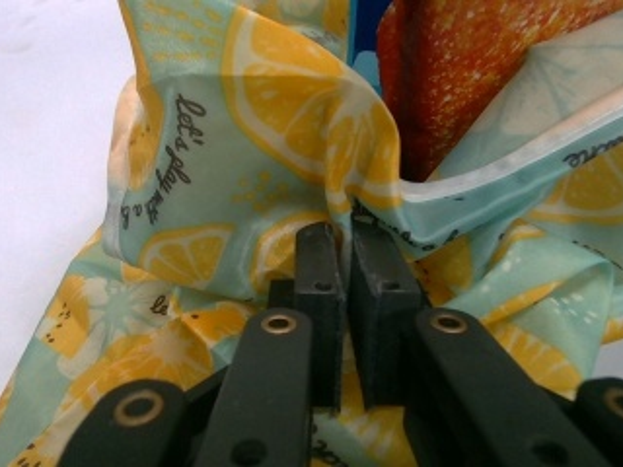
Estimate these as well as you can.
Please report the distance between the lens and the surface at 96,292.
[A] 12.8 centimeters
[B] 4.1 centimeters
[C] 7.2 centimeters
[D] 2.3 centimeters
[A]
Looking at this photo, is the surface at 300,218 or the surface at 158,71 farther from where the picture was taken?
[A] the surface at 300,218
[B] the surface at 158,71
[A]
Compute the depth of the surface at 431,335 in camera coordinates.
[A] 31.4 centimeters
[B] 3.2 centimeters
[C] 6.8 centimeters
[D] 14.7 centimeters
[C]
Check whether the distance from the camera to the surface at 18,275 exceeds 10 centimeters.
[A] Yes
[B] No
[A]
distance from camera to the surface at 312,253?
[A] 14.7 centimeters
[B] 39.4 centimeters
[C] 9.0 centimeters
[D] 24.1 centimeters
[C]
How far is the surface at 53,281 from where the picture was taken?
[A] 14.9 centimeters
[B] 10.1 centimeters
[A]
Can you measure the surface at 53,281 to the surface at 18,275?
1.4 centimeters
